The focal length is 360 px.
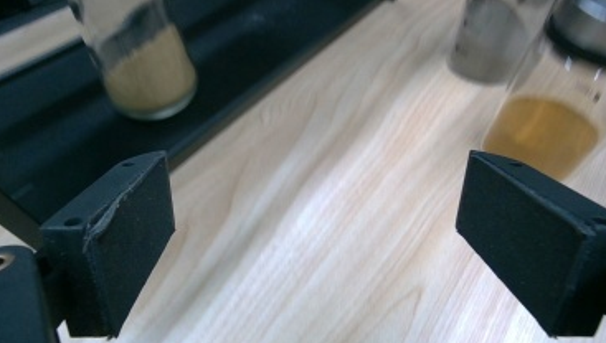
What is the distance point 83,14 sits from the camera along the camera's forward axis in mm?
197

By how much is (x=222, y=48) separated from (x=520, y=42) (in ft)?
0.781

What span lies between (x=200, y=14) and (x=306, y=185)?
0.244 meters

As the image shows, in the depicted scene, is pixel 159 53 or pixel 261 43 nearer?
pixel 159 53

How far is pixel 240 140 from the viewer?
25.1 cm

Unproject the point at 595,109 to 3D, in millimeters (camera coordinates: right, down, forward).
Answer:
(137, -29, 173)

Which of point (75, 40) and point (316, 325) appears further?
point (75, 40)

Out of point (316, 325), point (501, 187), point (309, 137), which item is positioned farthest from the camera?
point (309, 137)

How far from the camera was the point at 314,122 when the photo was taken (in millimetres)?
261

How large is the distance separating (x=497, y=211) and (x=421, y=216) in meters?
0.125

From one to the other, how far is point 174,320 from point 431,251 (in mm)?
139

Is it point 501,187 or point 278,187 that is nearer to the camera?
point 501,187

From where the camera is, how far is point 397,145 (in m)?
0.247

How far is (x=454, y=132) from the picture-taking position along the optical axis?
0.253 metres

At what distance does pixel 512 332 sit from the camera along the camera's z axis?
17.3cm

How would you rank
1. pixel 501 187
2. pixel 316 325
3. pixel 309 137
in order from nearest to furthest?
1. pixel 501 187
2. pixel 316 325
3. pixel 309 137

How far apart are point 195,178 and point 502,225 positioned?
18.4 centimetres

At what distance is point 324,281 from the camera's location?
189 mm

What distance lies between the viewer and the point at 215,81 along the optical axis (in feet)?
0.936

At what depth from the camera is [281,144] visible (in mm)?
248

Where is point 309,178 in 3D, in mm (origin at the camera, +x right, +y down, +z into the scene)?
(4, 5, 229)

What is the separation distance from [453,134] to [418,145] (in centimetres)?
2.8

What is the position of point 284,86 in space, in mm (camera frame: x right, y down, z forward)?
(-15, -69, 290)
